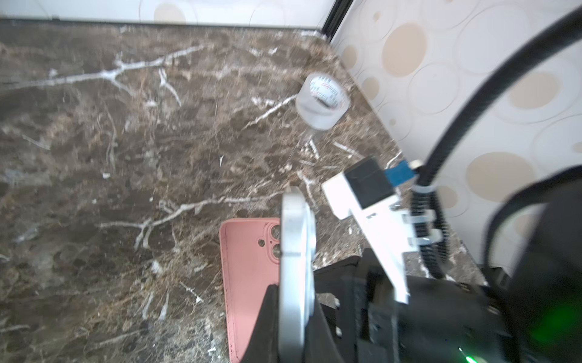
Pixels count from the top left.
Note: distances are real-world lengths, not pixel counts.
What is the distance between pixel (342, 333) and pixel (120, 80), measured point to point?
Roughly 40.3 cm in a straight line.
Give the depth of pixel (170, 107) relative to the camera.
Depth: 31.0 cm.
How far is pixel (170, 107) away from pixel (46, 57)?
About 15.6 cm, straight-line.
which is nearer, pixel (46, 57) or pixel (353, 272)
Pixel (353, 272), by the look of it.
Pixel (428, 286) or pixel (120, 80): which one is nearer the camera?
The nearer one is pixel (428, 286).
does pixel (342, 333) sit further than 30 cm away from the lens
no
